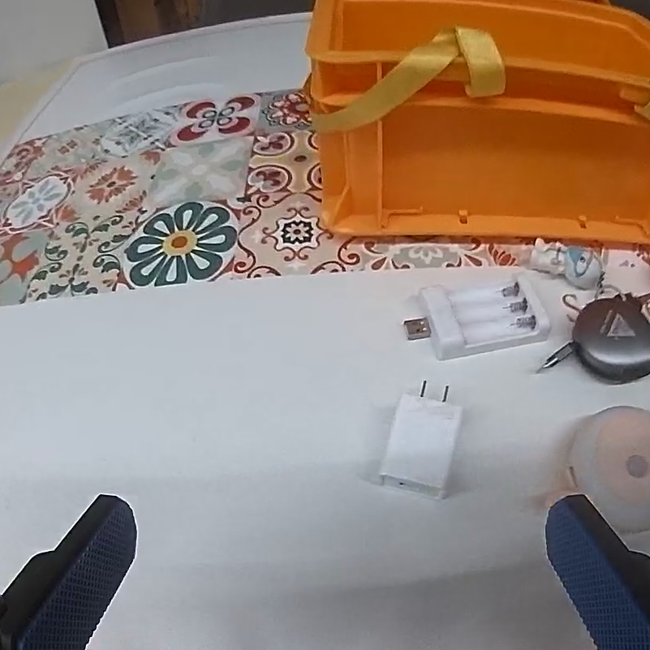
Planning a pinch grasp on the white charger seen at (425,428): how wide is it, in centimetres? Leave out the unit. 3.4
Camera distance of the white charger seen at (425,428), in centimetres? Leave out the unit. 25.1
